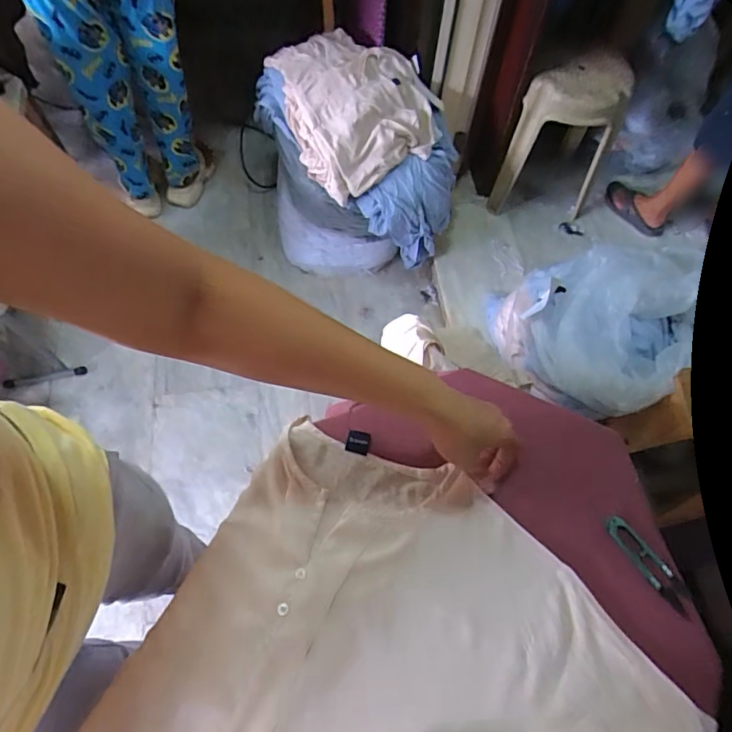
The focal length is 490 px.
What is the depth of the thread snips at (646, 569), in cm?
47.0
